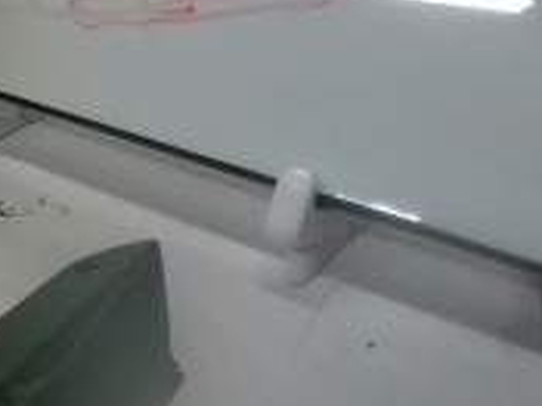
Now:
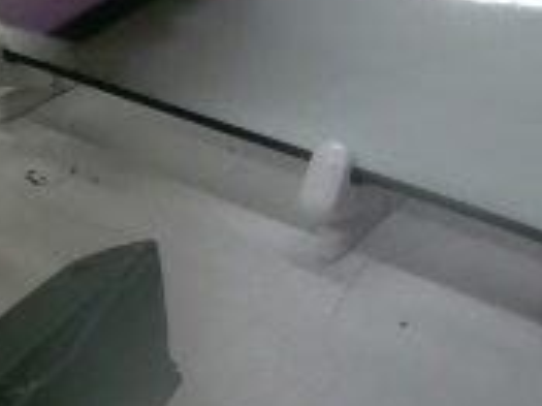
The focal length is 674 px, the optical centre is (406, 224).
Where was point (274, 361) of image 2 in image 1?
[243, 385]
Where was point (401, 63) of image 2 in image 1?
[360, 90]
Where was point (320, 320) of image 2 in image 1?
[289, 344]
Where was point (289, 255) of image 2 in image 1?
[258, 280]
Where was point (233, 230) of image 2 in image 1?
[202, 257]
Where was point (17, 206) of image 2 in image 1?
out of view
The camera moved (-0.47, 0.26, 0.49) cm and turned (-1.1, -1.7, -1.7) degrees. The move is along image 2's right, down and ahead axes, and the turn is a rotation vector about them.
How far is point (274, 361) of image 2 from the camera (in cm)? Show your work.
Match in image 1: (243, 385)
Lens distortion: small
With the camera's turn undone = (243, 385) rotated by (1.1, 1.7, 1.7) degrees = (260, 366)
Shift in x = 260 − 274 = -14 px
Pixels from centre = 260 − 406 = -146 px
Depth = (focal length × move right − pixels from centre × move ahead) / shift = (674 × (-0.47) − (-146) × 0.49) / (-14) = (-316.78 − (-71.54)) / (-14) = -245.24 / (-14) = 17.5 cm
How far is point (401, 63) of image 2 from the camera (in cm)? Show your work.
Match in image 1: (360, 90)
Lens distortion: small
With the camera's turn undone = (360, 90) rotated by (1.1, 1.7, 1.7) degrees = (384, 76)
Shift in x = 384 − 401 = -17 px
Pixels from centre = 384 − 406 = -22 px
Depth = (focal length × move right − pixels from centre × move ahead) / shift = (674 × (-0.47) − (-22) × 0.49) / (-17) = (-316.78 − (-10.78)) / (-17) = -306 / (-17) = 18.0 cm
